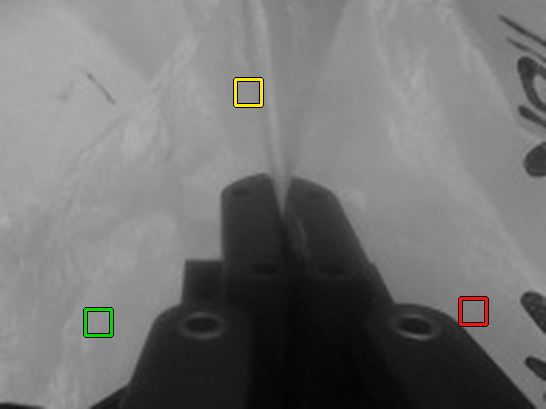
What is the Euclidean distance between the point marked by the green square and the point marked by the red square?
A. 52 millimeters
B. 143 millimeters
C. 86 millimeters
C
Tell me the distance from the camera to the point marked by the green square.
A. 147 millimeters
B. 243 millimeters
A
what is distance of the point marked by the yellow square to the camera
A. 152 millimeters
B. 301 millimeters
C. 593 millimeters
A
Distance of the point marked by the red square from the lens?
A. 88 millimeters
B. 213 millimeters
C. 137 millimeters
C
